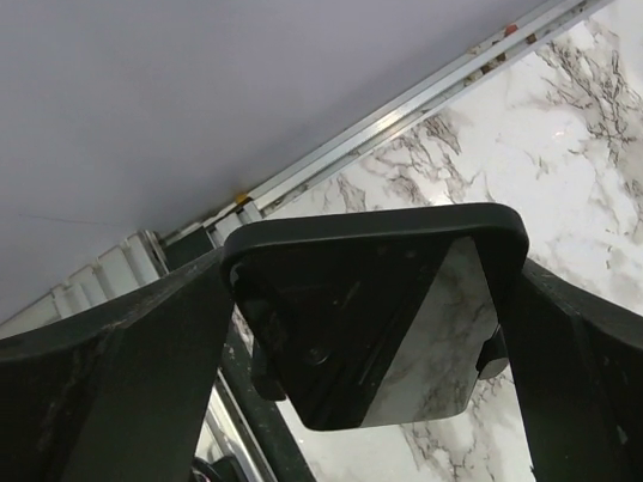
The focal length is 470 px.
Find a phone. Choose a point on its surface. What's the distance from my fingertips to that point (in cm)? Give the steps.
Where the fingertips would meet: pixel (365, 259), depth ≈ 14.9 cm
Phone: pixel (367, 307), depth ≈ 12.1 cm
Ahead = object depth − fingertip depth = 12.1 − 14.9 = -2.8 cm
Right of the fingertips ≈ 0.2 cm
Down from the fingertips ≈ 0.9 cm
Straight-line distance = √(ahead² + right² + down²) = √((-2.8)² + 0.2² + 0.9²) = 2.9 cm
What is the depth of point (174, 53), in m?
0.244
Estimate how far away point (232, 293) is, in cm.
11.2
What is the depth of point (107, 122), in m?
0.259
